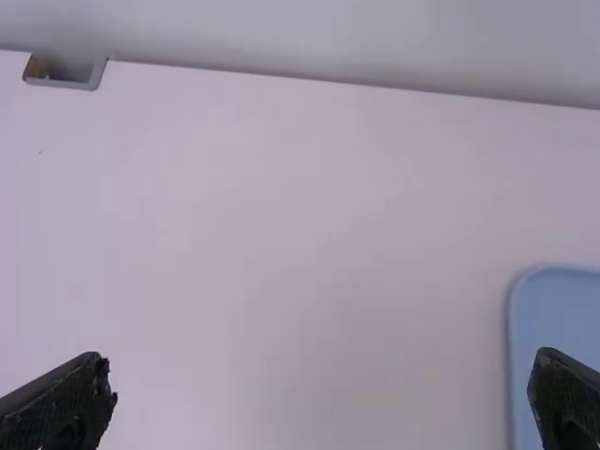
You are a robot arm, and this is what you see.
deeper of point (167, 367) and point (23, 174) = point (23, 174)
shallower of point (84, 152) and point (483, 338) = point (483, 338)
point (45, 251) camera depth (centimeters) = 31.0
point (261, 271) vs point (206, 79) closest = point (261, 271)
